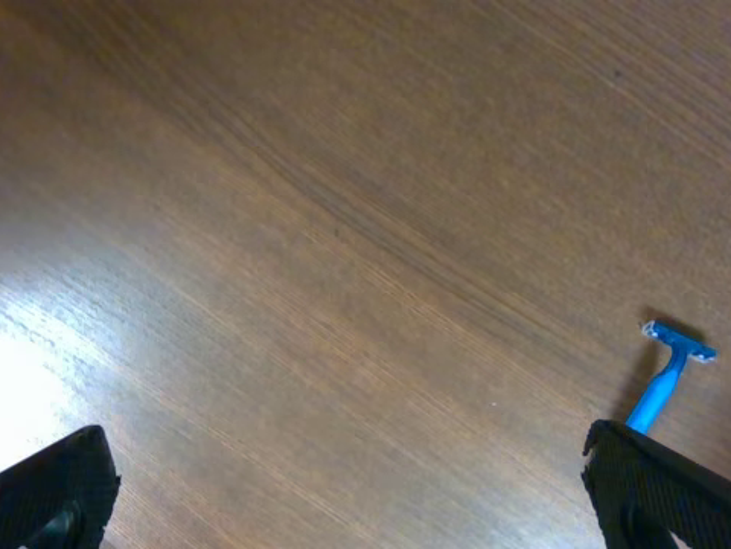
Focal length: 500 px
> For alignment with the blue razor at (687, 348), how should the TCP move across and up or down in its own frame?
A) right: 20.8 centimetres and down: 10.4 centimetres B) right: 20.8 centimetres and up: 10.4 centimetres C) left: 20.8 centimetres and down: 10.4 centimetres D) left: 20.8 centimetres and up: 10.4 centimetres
A
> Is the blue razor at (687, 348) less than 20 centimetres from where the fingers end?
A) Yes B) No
B
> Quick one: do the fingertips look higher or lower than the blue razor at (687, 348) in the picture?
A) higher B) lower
B
